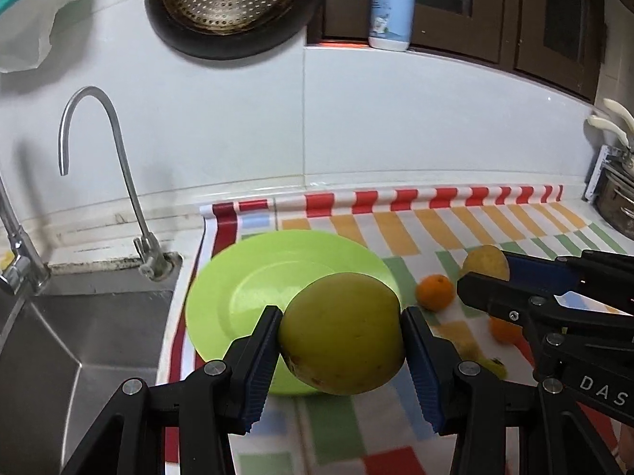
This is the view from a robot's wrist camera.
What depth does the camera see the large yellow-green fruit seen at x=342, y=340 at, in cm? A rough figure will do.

Estimated at 9 centimeters.

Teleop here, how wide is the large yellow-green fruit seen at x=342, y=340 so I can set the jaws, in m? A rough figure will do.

It's about 0.04 meters across.

